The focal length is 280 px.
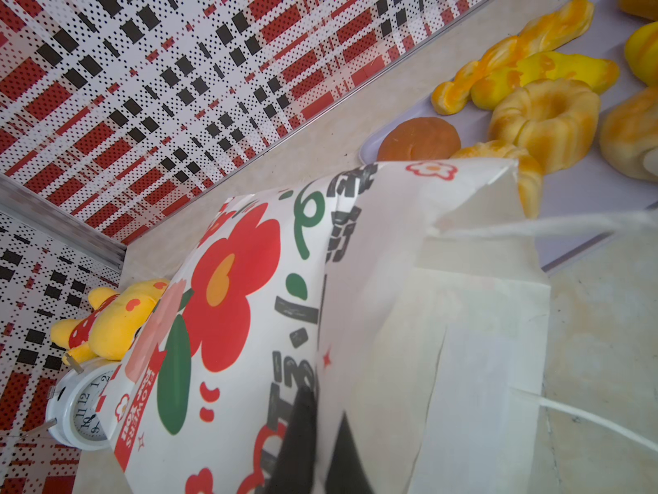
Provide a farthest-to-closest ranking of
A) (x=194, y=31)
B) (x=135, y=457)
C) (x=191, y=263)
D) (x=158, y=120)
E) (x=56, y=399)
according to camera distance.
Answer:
(x=158, y=120)
(x=194, y=31)
(x=56, y=399)
(x=191, y=263)
(x=135, y=457)

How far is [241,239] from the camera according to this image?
5.97 inches

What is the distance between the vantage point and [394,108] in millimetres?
432

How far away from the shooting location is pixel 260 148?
0.572 metres

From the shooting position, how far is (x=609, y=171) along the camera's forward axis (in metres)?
0.258

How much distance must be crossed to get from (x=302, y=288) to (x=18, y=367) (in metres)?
0.524

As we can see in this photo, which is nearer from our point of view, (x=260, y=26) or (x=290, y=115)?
(x=260, y=26)

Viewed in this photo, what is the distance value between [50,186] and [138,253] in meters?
0.178

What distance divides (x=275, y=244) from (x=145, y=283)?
0.306 meters

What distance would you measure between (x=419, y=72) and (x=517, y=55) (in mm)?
141

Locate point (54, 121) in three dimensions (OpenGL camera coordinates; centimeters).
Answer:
(-43.7, 18.7, -41.8)

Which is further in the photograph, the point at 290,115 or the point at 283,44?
the point at 290,115

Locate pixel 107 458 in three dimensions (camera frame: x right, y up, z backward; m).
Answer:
(-0.265, -0.236, -0.320)

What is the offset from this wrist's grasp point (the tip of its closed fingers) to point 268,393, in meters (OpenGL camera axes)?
(-0.017, 0.001, -0.005)

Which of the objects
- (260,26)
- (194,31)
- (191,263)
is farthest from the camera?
(260,26)

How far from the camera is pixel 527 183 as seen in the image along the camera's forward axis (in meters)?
0.236

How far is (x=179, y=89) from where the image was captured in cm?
45.5

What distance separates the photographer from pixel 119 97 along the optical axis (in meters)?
0.431

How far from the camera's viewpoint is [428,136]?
0.999ft

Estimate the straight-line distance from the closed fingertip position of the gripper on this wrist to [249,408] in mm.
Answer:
26

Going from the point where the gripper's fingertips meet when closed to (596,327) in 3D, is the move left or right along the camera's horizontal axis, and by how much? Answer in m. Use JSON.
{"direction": "right", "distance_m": 0.199}

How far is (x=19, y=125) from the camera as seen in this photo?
0.404 m

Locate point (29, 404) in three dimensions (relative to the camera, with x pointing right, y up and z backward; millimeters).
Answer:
(-416, -204, -366)

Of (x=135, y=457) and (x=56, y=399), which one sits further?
(x=56, y=399)

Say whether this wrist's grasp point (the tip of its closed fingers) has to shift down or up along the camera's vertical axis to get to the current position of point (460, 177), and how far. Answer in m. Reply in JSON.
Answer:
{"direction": "up", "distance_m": 0.071}

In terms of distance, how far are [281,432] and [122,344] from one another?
30.9 cm

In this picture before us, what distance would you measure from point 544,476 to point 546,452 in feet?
0.044
